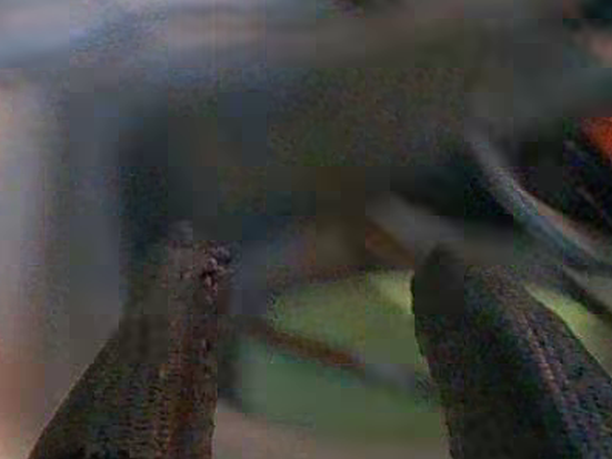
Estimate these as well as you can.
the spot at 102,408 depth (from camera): 6.4 cm
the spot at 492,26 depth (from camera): 47.6 cm
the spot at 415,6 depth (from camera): 46.5 cm
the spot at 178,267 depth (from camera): 8.7 cm
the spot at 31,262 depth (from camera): 24.3 cm
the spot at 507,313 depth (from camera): 7.7 cm
